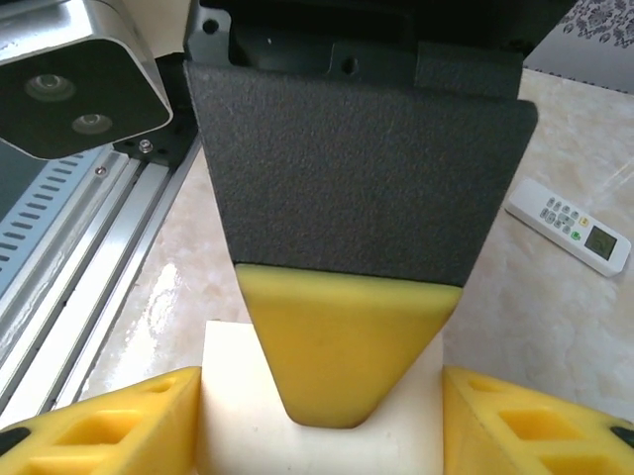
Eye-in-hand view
Taking its longest dimension, the white remote control measures about 13.0 cm.
